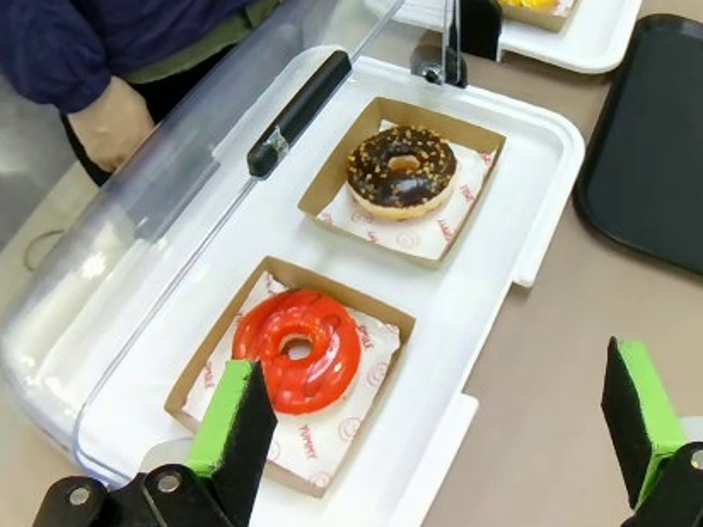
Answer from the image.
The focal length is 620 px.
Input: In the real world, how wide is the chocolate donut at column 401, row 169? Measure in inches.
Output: 3.6
